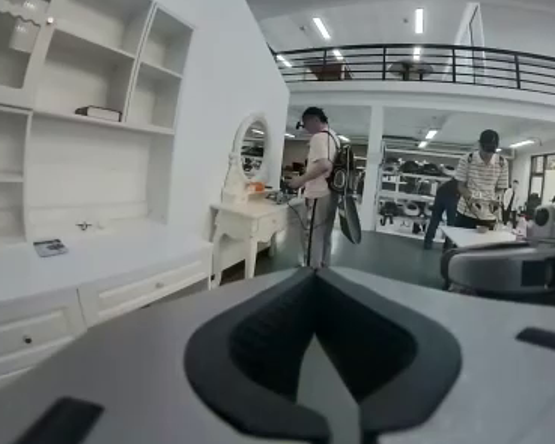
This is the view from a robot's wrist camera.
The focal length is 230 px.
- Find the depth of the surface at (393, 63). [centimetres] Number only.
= 351
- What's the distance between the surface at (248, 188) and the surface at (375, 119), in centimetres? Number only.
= 316
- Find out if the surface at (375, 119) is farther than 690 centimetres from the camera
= No
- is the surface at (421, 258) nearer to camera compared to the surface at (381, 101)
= Yes
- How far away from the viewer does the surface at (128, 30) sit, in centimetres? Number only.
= 83
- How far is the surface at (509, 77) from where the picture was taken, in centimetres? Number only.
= 246
